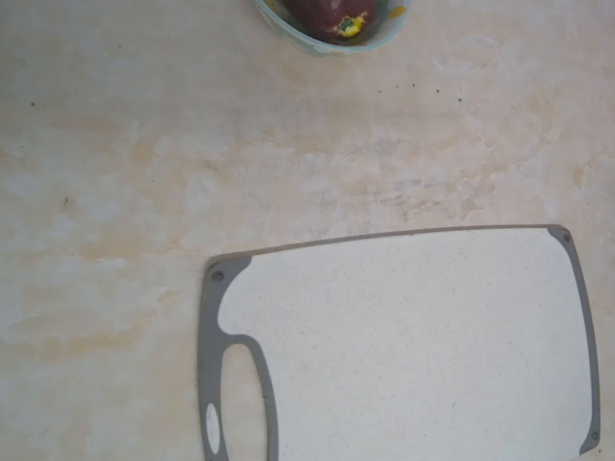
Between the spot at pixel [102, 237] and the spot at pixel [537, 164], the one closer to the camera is the spot at pixel [102, 237].
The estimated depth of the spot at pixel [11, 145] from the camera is 10.6 in.
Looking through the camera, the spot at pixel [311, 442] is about 11.1 in away.
